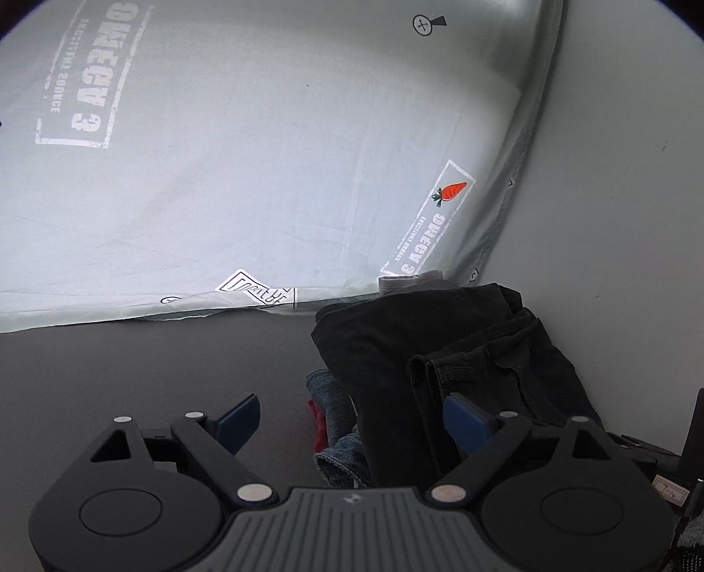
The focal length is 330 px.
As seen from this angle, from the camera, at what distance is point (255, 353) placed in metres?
0.384

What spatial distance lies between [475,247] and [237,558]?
561 millimetres

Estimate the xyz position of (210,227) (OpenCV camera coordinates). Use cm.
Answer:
(-15.1, -9.8, 32.1)

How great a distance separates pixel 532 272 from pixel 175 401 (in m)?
0.525

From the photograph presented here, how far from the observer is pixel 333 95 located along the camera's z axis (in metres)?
0.272

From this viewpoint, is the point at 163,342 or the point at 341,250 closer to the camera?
the point at 163,342

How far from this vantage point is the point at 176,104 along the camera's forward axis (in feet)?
0.695

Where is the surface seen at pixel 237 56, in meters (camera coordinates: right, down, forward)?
(-0.099, -0.228, 0.205)

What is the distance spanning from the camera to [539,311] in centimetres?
45.8

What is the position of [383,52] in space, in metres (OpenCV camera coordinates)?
(0.033, -0.273, 0.253)

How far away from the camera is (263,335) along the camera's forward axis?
41.0 cm

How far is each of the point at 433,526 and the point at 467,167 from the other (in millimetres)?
470

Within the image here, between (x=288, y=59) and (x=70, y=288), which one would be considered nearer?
(x=288, y=59)

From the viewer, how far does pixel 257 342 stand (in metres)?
0.398

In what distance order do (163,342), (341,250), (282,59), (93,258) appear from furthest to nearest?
(341,250) → (163,342) → (93,258) → (282,59)

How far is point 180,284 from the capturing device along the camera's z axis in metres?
0.357

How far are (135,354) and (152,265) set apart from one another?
0.106 meters

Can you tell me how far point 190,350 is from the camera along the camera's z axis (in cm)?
35.9

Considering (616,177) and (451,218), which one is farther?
(451,218)

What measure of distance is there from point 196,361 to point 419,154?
1.204 feet

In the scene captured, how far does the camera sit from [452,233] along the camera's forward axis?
0.497m

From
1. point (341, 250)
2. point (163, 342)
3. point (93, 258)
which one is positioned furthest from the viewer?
point (341, 250)

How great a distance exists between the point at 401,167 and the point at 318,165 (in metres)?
0.109
